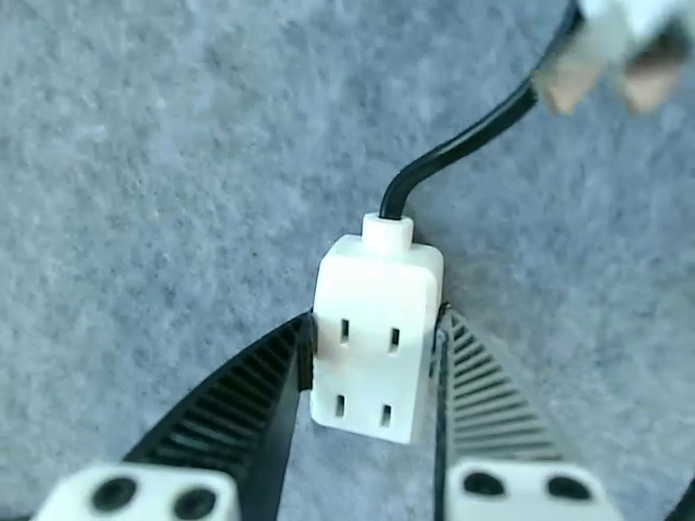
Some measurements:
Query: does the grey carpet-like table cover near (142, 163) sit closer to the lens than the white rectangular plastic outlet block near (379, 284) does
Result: No
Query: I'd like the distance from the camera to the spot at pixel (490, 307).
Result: Approx. 0.135 meters
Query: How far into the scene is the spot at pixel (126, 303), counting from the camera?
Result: Approx. 0.158 meters
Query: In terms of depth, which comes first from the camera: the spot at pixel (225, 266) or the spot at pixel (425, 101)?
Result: The spot at pixel (425, 101)
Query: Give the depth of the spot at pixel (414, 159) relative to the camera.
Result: Approx. 0.124 meters
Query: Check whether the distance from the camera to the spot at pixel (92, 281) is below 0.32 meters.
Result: Yes
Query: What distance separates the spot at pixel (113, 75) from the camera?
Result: Approx. 0.131 meters
